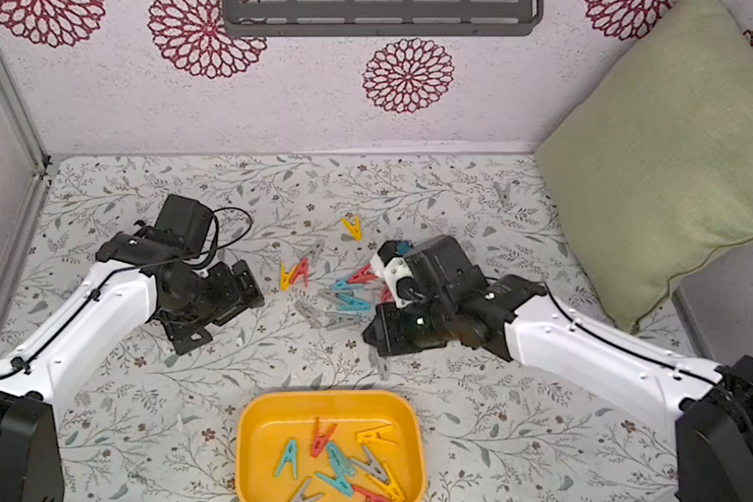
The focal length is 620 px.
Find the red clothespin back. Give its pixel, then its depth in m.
(323, 437), 0.873 m
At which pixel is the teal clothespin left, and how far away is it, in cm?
(290, 453), 85.3 cm
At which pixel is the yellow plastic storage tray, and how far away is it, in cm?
(301, 456), 86.5 cm
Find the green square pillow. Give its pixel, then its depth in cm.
(693, 144), 87.3 cm
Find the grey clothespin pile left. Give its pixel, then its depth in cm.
(317, 314), 100.2 cm
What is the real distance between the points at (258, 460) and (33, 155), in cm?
76.8
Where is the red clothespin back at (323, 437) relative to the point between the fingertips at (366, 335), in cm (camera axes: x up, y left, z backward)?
-14.5, 6.0, -0.6
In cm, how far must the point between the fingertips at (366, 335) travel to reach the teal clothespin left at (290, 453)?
19.3
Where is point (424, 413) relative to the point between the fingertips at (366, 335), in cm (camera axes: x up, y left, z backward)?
-12.3, -9.1, -4.3
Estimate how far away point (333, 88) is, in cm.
117.4
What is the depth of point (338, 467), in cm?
83.7
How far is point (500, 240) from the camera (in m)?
1.11
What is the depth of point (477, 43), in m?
1.10
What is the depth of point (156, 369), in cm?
95.3
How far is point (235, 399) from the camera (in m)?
0.92
